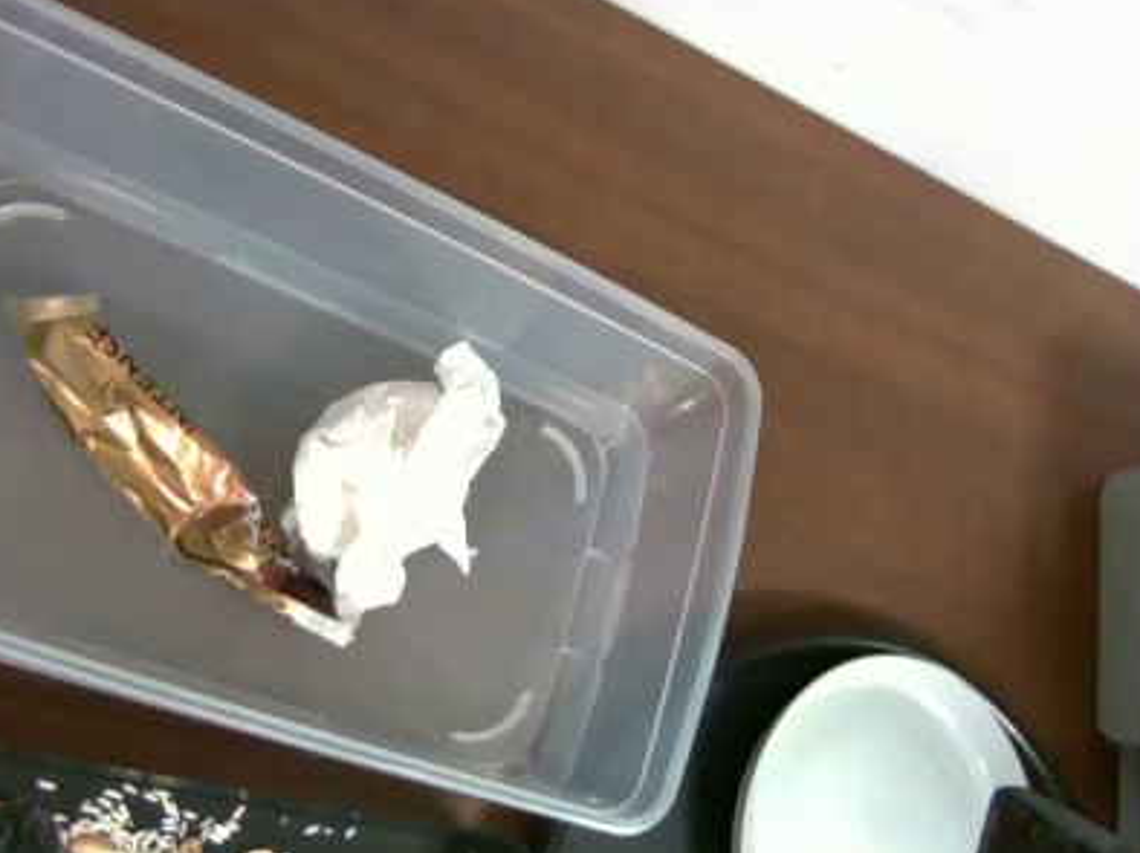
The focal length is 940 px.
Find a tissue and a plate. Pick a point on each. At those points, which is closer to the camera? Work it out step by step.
Tissue: pixel (400, 440), depth ~ 36.3 cm
Plate: pixel (883, 764), depth ~ 48.4 cm
Comparison: 36.3 < 48.4
Closer to the camera: tissue
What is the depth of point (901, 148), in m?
0.568
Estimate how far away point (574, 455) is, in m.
0.442
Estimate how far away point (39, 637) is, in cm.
33.9
